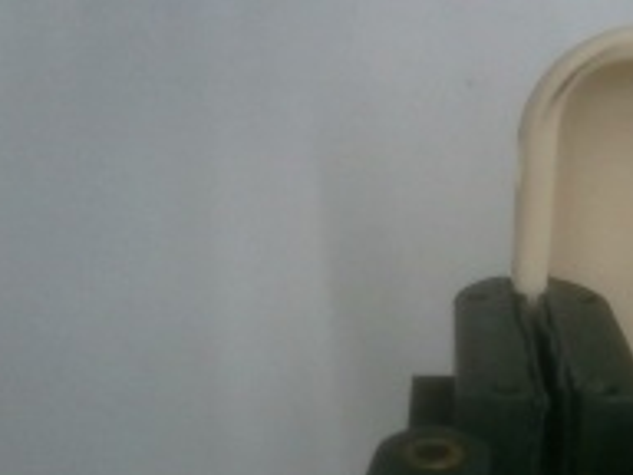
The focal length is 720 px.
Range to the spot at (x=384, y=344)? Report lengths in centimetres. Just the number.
17.5
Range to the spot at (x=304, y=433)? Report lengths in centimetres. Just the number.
16.9
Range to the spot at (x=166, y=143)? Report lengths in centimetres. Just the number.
19.7
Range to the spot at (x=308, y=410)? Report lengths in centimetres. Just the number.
17.1
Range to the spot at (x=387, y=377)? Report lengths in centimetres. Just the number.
17.2
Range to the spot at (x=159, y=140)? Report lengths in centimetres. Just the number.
19.8
